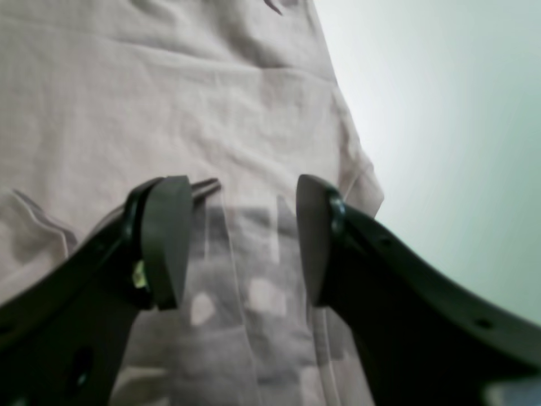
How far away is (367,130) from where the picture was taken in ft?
0.720

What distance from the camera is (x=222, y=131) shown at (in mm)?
188

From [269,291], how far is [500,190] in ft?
0.632

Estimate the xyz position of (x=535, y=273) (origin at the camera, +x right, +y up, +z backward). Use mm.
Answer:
(186, -50, -235)

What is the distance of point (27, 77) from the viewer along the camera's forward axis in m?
0.159

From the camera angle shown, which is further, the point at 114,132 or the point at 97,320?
the point at 114,132

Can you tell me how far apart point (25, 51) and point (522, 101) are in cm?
36.4

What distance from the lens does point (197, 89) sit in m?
0.189

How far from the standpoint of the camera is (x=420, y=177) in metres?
0.224

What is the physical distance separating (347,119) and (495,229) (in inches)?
5.17

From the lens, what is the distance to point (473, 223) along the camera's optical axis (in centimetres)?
22.9

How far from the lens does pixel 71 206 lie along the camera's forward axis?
0.155 meters

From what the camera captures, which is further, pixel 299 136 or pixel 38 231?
pixel 299 136

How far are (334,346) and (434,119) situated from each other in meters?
0.177

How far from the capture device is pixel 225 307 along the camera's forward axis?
16.4 centimetres

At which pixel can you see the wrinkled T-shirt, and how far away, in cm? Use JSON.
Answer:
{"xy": [49, 112], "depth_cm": 16.0}

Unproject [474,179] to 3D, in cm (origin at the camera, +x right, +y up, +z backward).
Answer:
(14.6, 1.7, -23.8)

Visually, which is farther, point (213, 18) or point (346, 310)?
point (213, 18)
